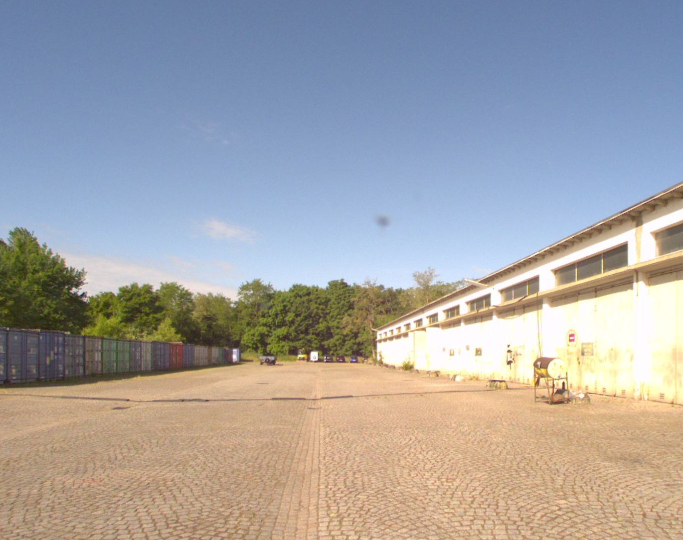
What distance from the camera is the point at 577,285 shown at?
17190mm

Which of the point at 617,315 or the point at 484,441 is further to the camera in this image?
the point at 617,315

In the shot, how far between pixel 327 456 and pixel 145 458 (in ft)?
8.68

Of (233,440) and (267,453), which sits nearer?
(267,453)

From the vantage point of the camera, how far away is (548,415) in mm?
10825

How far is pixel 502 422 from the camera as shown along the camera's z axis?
9.88 m

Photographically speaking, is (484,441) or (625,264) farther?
(625,264)

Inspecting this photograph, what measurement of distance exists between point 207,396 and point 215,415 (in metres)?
5.96

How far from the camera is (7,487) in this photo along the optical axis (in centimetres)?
540

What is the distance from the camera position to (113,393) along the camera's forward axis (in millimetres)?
19914

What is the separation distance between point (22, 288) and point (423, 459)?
59.1m

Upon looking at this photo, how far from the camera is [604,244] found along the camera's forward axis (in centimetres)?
1581

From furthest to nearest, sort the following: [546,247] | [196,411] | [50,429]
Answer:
[546,247] > [196,411] > [50,429]

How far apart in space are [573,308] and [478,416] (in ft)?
29.0

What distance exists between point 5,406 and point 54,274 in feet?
174

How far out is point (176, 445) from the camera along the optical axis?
8.07 m

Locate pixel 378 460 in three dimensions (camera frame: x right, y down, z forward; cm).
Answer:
(55, 279, 680)

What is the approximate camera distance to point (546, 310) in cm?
1958

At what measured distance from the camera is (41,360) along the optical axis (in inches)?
987

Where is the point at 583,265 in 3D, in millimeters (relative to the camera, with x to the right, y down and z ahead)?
(8905, -140, 17403)

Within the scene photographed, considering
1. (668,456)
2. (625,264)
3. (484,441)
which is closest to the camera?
(668,456)

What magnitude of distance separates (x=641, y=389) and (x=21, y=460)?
1480 cm

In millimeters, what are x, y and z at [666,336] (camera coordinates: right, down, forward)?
(8972, 1779, 12611)
